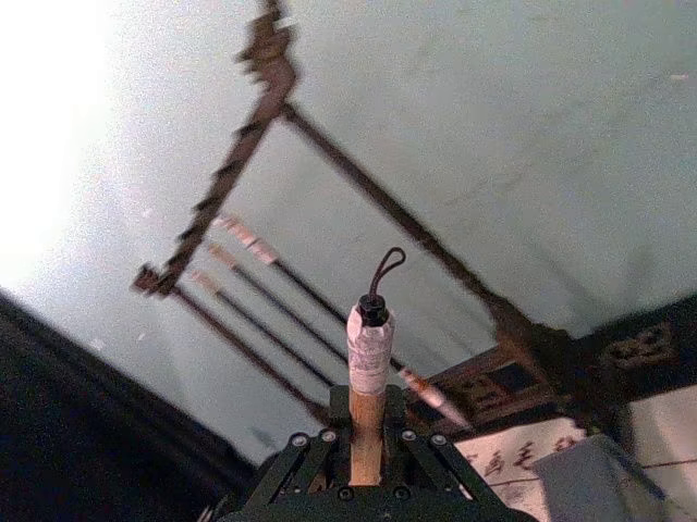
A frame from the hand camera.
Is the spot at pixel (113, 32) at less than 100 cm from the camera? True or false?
True
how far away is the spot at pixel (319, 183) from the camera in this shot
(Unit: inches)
Depth: 17.1 in.
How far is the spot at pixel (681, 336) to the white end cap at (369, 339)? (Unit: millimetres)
They're about 315 mm apart.
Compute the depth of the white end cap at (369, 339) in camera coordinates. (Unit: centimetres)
13.5 cm.
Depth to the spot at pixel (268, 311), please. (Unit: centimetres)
Roughly 61.1 cm.
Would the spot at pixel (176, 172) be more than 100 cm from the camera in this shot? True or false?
False
